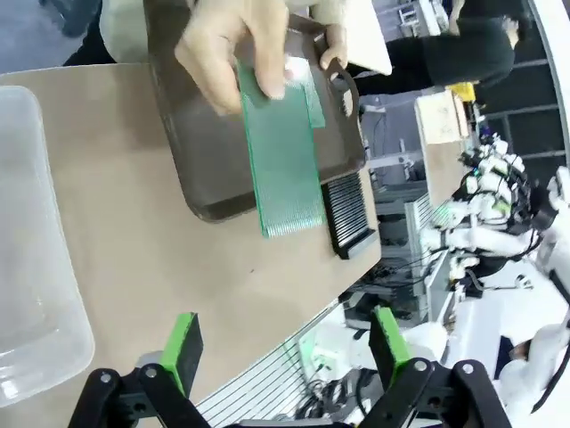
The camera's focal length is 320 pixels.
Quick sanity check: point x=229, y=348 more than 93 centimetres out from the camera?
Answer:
no
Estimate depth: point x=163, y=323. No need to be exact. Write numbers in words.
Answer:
forty-seven centimetres
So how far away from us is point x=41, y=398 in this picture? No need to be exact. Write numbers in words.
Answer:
thirty centimetres
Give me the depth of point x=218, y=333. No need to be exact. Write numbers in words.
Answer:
fifty-five centimetres
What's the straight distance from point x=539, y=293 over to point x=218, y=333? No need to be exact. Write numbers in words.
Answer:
four hundred twenty-five centimetres
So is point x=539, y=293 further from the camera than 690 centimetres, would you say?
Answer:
no
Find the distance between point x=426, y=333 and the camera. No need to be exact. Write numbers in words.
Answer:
eighty-two centimetres
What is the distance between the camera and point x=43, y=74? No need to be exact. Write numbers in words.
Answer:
thirty-three centimetres
